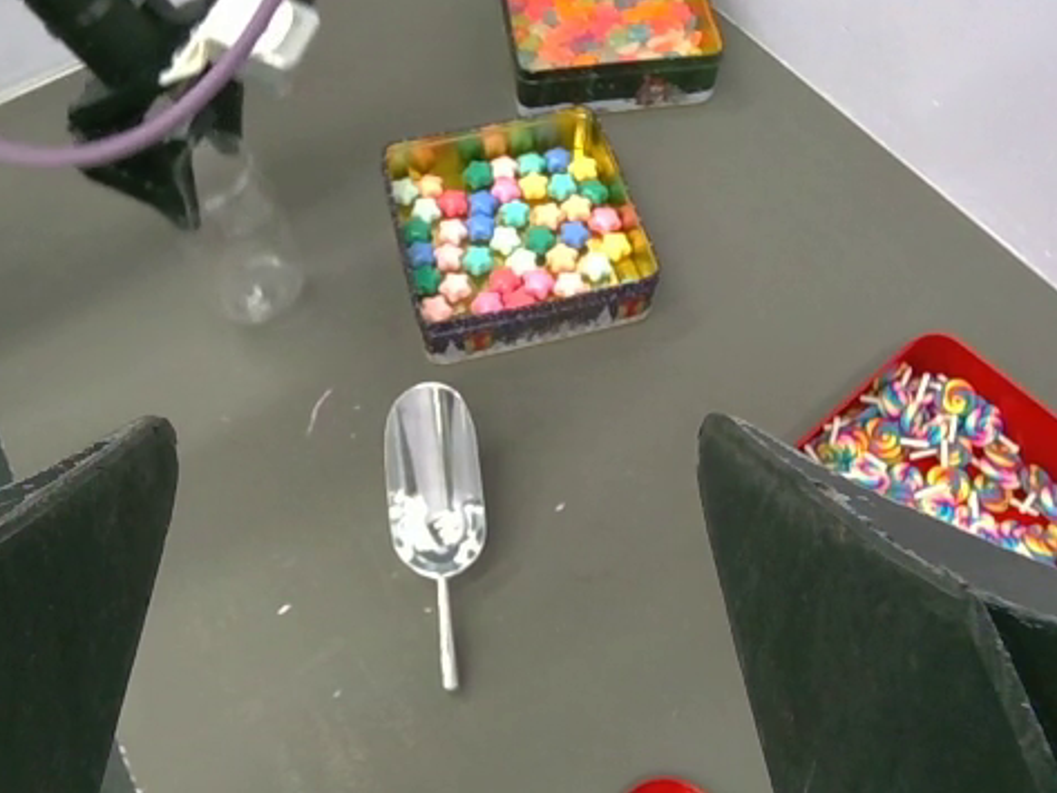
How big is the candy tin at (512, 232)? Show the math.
Actual size ≈ 18.0 cm
Opposite edges: (401, 258), (634, 205)
Apparent size = √((634 − 401)² + (258 − 205)²) = 239 px
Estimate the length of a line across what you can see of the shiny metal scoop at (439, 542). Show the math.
Actual size ≈ 18.0 cm
Opposite edges: (425, 385), (452, 688)
Apparent size = √((452 − 425)² + (688 − 385)²) = 304 px
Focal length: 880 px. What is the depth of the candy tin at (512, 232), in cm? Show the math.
Depth = focal length × actual size ÷ apparent size = 880 × 18.0 ÷ 239 = 66.3 cm
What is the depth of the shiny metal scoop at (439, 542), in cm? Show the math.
Depth = focal length × actual size ÷ apparent size = 880 × 18.0 ÷ 304 = 52.1 cm
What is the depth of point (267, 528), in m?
0.575
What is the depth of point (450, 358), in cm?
62.6
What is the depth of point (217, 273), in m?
0.618
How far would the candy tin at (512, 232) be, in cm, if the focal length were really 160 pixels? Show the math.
Depth = focal length × actual size ÷ apparent size = 160 × 18.0 ÷ 239 = 12.1 cm
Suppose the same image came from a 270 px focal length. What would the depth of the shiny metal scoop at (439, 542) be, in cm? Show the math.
Depth = focal length × actual size ÷ apparent size = 270 × 18.0 ÷ 304 = 16.0 cm
